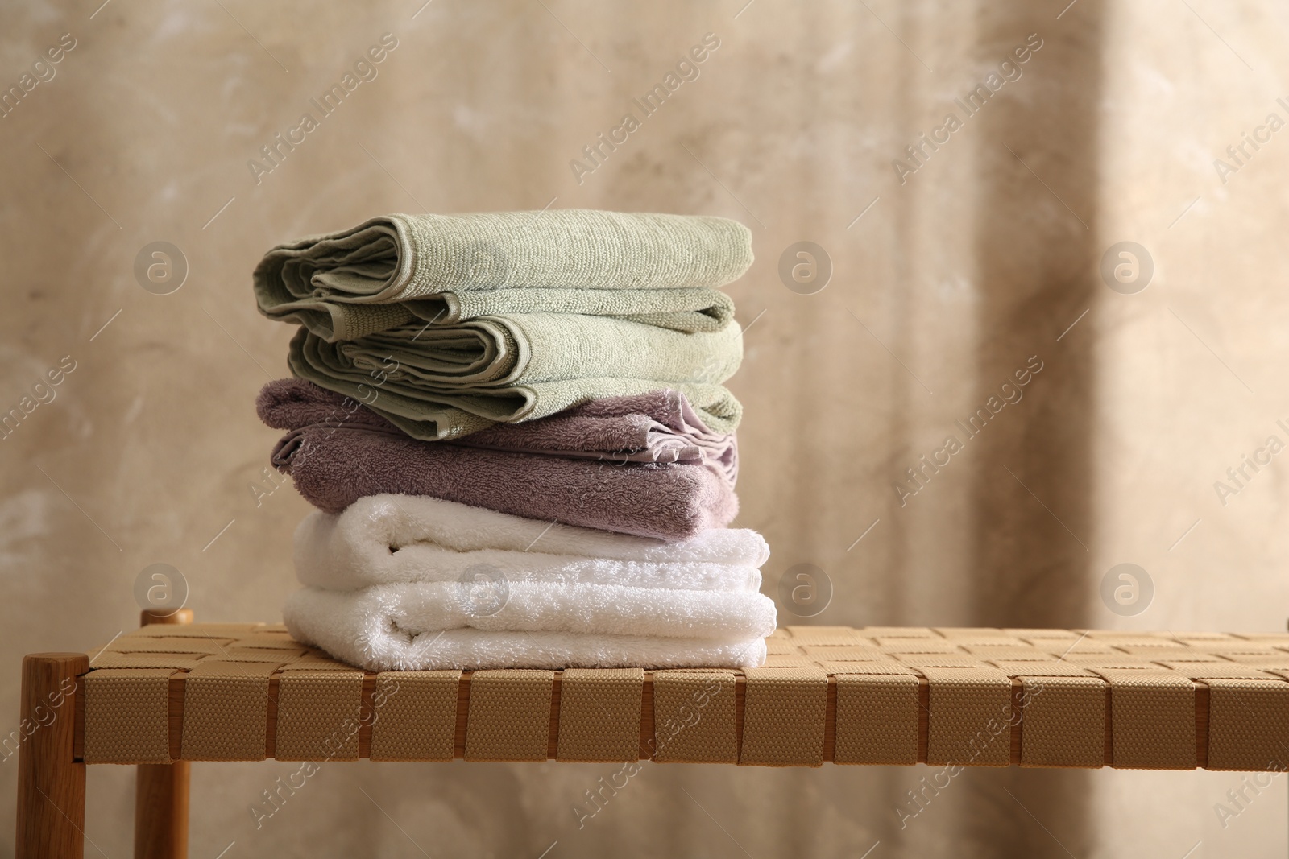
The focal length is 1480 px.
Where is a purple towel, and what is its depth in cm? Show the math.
Location: (485, 476)
Edges: (261, 415), (736, 511)
Span in pixels = √((736 - 261)² + (511 - 415)²) = 485 px
Actual span ≈ 29.6 cm
Distance from the camera = focal length · actual span / span in pixels = 1480 · 29.6 / 485 = 90.3 cm
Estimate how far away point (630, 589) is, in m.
0.87
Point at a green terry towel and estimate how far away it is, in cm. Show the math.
Location: (506, 270)
Edges: (254, 278), (749, 259)
Span in pixels = √((749 - 254)² + (278 - 259)²) = 495 px
Actual span ≈ 30.4 cm
Distance from the camera = focal length · actual span / span in pixels = 1480 · 30.4 / 495 = 90.9 cm
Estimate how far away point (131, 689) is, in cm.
84.6
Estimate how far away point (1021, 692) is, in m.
0.87
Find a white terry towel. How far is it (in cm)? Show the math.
Location: (520, 592)
Edges: (300, 573), (771, 608)
Span in pixels = √((771 - 300)² + (608 - 573)²) = 472 px
Actual span ≈ 28.1 cm
Distance from the camera = focal length · actual span / span in pixels = 1480 · 28.1 / 472 = 88.1 cm
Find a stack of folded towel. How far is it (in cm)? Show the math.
Location: (517, 442)
Edges: (266, 257), (772, 627)
Span in pixels = √((772 - 266)² + (627 - 257)²) = 627 px
Actual span ≈ 37.9 cm
Distance from the camera = focal length · actual span / span in pixels = 1480 · 37.9 / 627 = 89.5 cm
